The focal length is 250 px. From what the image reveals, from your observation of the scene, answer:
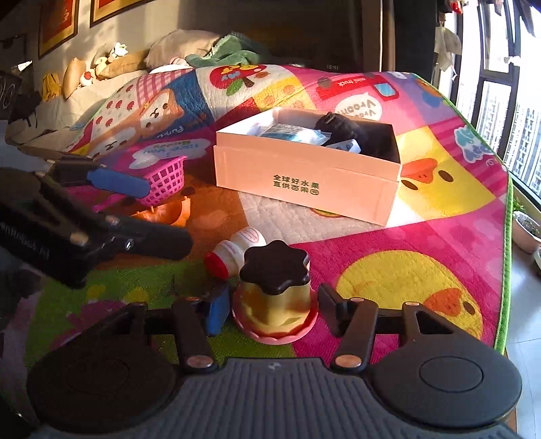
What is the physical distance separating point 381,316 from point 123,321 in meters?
0.10

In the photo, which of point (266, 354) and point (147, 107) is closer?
point (266, 354)

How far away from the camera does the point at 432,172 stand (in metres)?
0.35

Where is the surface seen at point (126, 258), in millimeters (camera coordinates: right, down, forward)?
(-130, 26, 194)

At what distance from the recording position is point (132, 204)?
26.6 centimetres

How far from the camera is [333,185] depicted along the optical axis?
0.24 m

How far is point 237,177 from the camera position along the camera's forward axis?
27.6cm

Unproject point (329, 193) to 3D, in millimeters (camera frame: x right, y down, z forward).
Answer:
(55, -35, 246)

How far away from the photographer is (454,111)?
1.299ft

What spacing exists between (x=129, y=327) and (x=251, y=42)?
1.14m

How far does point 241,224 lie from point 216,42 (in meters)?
1.07

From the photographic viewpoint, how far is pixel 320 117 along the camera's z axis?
0.38m

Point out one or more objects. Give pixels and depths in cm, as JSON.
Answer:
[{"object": "pink cardboard box", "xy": [304, 178], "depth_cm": 24.7}, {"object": "red cap", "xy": [216, 265], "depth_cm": 16.8}, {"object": "toy pudding cup", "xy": [276, 293], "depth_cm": 10.9}, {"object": "colourful play mat", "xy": [405, 276], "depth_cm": 18.8}]

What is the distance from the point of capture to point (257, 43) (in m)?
0.86

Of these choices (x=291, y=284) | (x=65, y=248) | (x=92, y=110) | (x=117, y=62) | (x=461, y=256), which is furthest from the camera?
(x=92, y=110)

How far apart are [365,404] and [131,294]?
175mm

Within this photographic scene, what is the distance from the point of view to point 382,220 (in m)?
0.24

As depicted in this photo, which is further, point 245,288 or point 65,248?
point 245,288
